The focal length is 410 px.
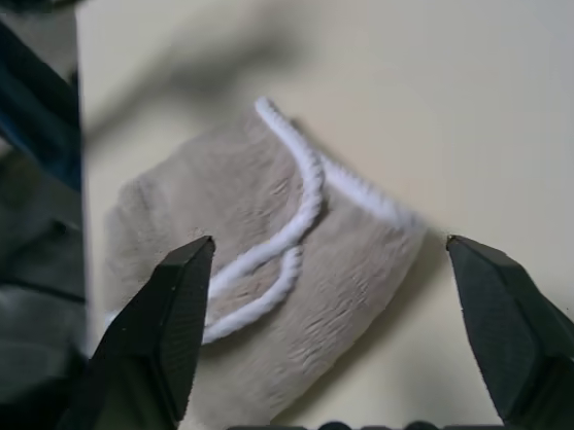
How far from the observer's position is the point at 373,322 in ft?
0.70

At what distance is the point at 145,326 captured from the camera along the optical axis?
87mm

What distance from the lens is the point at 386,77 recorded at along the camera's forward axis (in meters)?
0.27

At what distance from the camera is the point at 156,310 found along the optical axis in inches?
3.58

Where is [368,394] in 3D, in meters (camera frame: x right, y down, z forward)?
(0.041, 0.090, 0.200)

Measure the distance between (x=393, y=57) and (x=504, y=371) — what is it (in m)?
0.23

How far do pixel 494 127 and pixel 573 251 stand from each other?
0.08 m

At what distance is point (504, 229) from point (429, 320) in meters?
0.06

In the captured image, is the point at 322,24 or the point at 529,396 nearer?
the point at 529,396

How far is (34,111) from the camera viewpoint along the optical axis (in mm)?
1284

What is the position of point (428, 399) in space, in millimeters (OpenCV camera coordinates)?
(66, 87, 185)

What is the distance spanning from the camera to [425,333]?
196 millimetres

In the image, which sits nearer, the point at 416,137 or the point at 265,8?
the point at 416,137

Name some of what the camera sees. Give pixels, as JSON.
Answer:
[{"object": "towel", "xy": [252, 289]}]

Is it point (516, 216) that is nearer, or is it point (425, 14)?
point (516, 216)

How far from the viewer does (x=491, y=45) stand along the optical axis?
0.769 ft

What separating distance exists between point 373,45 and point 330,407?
0.23 m

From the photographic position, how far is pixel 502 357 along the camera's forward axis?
88mm
